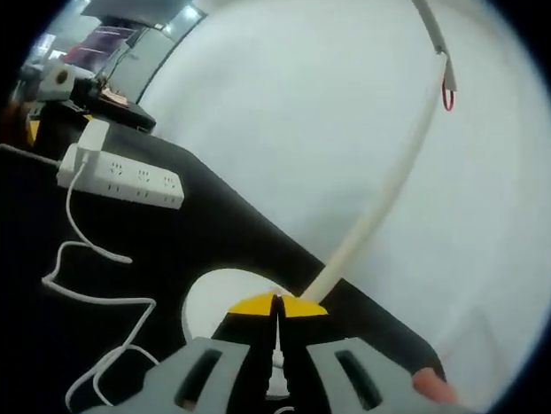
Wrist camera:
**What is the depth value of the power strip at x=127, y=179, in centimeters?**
18.6 cm

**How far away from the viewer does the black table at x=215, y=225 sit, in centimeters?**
30.1 cm

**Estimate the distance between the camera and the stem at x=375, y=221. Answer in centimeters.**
13.5 cm

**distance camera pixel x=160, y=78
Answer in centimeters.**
144.5 cm

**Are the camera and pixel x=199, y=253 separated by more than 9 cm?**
yes

